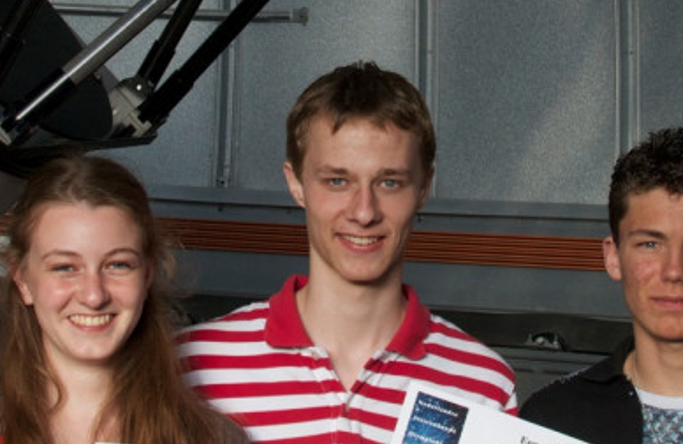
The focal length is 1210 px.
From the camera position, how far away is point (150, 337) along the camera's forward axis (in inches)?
96.2

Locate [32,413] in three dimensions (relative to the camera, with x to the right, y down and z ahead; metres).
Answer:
(-0.58, 0.36, 2.29)

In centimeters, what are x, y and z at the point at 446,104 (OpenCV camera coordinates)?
(57, -64, 656)

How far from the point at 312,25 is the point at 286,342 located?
14.0ft

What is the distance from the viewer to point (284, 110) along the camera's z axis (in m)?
6.64

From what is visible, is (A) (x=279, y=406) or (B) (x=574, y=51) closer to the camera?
(A) (x=279, y=406)

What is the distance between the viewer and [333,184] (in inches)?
99.5

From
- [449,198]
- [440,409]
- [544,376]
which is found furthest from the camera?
[449,198]

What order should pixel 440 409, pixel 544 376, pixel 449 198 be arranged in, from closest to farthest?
pixel 440 409, pixel 544 376, pixel 449 198

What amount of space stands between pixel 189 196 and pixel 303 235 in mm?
702

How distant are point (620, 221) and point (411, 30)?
13.6 feet

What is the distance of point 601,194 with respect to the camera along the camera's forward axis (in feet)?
20.8

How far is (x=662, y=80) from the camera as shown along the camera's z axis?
20.6ft

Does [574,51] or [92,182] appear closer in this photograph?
[92,182]

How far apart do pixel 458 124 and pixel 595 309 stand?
1.34 meters

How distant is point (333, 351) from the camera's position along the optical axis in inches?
102

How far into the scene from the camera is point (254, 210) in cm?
628

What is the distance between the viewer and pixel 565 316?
17.8 feet

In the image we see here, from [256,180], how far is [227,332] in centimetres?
401

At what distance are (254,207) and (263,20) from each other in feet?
3.53

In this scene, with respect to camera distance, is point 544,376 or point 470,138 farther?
point 470,138

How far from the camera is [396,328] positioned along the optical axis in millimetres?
2638

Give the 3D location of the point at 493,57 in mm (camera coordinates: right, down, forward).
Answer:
(820, -886, 6493)
